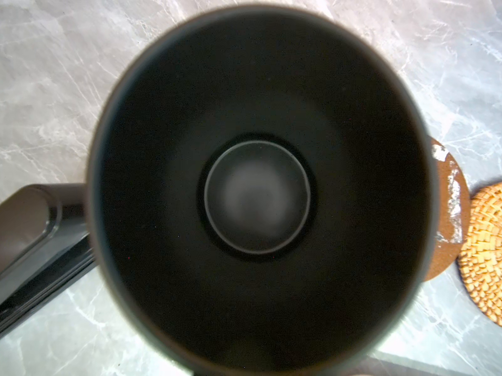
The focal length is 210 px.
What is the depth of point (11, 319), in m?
0.141
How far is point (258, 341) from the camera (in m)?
0.073
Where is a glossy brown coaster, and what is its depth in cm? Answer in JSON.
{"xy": [455, 202], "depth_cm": 15.4}
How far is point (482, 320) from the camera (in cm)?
15.8
